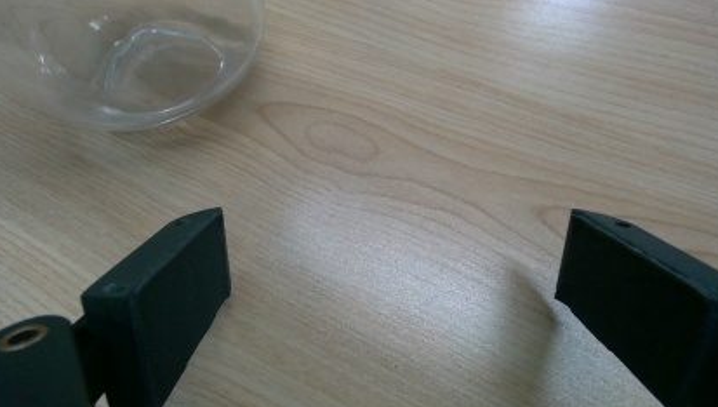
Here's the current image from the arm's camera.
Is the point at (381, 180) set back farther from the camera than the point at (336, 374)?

Yes.

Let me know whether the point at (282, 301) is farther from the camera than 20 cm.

No.

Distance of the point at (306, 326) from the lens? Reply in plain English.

The distance from the camera to the point at (306, 326) comes out to 9.8 cm.

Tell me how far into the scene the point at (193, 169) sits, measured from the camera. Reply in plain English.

Seen from the camera, the point at (193, 169) lies at a depth of 12.0 cm.

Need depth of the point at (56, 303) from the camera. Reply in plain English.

Relative to the camera, the point at (56, 303) sits at a depth of 10.0 cm.

